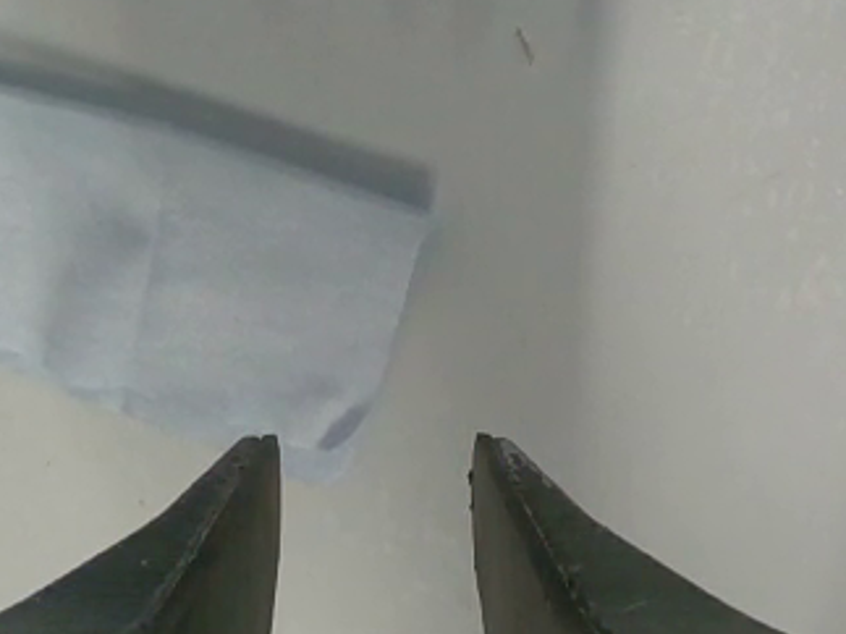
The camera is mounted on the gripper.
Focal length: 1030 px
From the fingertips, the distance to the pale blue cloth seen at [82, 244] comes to 0.095 m.
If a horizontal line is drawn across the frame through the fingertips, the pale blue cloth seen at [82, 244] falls above it.
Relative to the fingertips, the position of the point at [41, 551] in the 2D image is lower.
